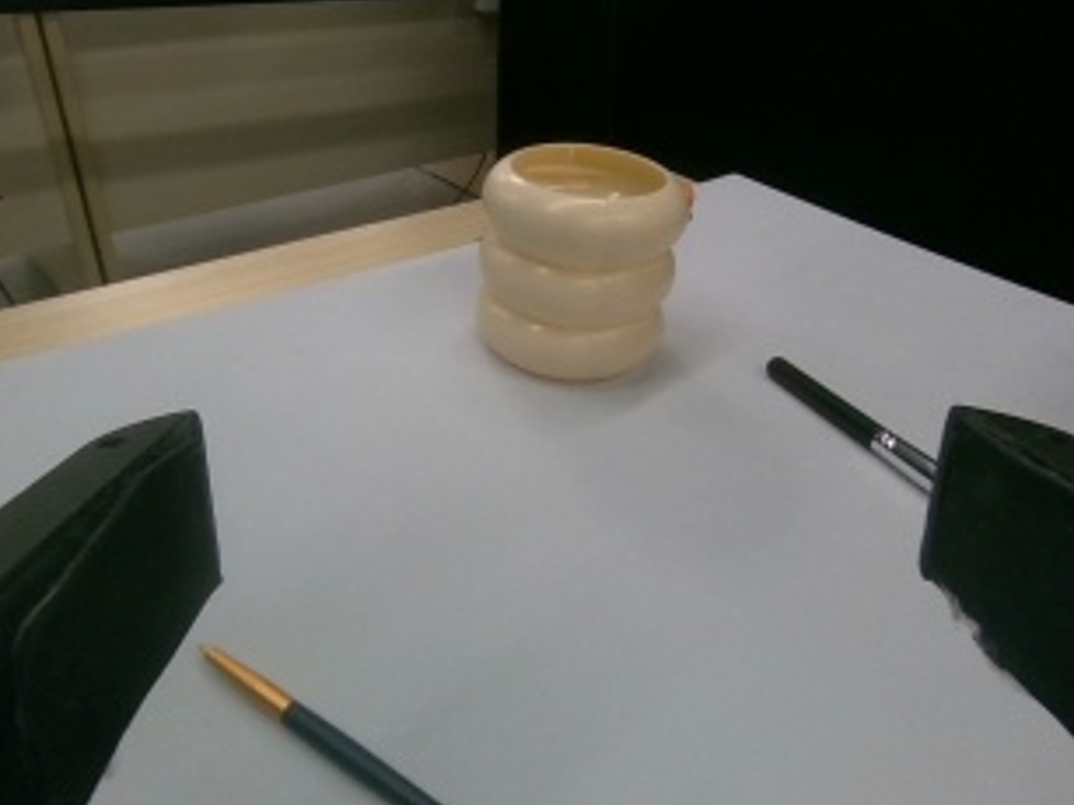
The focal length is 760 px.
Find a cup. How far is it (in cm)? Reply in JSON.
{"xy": [589, 204], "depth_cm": 34.5}
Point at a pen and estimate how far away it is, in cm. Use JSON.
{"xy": [299, 719], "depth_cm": 23.1}
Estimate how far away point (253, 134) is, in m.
1.56
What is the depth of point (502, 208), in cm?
36.1
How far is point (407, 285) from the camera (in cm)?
47.5
